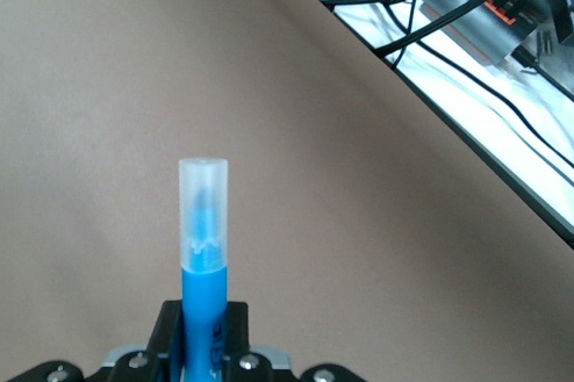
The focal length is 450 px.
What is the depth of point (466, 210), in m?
0.35
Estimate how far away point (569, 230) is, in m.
0.36
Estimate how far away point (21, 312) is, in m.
0.30
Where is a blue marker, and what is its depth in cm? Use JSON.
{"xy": [202, 174], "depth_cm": 14.4}
